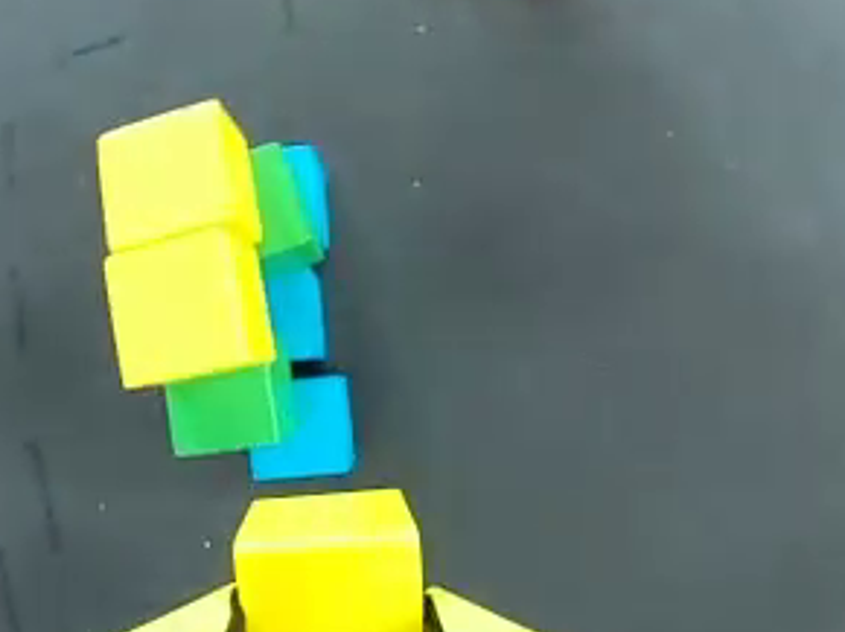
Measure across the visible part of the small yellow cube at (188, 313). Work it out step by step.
True size ≈ 3.0 cm
Edges: (174, 241), (201, 375)
Apparent size = √((201 − 174)² + (375 − 241)²) = 137 px
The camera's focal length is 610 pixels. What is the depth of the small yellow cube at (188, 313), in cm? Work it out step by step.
Depth = focal length × true size / apparent size = 610 × 3.0 / 137 = 13.4 cm
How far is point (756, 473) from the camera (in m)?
0.198
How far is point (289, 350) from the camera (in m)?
0.186
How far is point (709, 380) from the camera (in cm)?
20.1
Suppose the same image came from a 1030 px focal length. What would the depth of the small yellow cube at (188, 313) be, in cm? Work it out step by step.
Depth = focal length × true size / apparent size = 1030 × 3.0 / 137 = 22.6 cm
